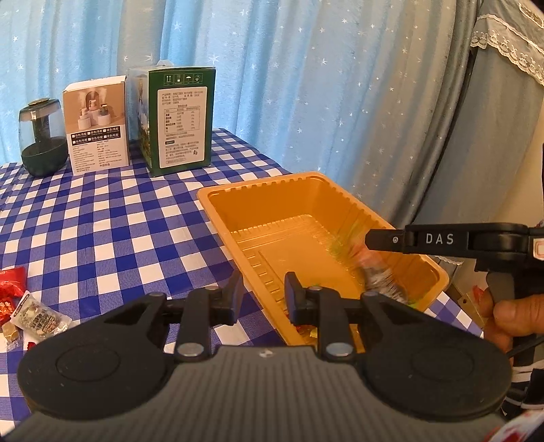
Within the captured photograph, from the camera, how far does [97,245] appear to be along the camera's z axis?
29.0cm

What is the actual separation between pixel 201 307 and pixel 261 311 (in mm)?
196

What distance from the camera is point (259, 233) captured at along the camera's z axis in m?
0.368

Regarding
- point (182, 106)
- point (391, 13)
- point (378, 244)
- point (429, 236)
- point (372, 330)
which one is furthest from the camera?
point (391, 13)

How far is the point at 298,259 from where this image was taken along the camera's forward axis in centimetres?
33.7

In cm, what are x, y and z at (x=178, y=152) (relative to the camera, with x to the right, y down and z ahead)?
(-16.6, -12.0, 45.7)

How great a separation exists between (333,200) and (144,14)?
648mm

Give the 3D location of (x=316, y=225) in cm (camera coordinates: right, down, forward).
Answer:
(8.3, 1.7, 40.5)

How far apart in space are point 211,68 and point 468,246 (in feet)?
1.510

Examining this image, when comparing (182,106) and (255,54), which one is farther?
(255,54)

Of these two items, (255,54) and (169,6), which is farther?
(255,54)

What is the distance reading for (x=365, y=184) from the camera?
1.169 metres

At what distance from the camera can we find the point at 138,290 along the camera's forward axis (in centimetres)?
25.5

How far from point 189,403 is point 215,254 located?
288 millimetres

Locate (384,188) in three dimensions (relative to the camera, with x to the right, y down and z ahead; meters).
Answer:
(0.580, -0.129, 1.142)

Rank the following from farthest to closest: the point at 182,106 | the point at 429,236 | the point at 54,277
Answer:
the point at 182,106 → the point at 54,277 → the point at 429,236

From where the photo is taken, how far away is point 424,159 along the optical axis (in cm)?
103.0

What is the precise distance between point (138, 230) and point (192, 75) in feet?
0.912

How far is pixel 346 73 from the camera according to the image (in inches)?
30.24

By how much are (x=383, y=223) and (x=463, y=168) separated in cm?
89.0

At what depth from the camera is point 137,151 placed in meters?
0.543

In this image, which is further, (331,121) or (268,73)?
(331,121)

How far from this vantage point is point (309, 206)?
0.417 meters
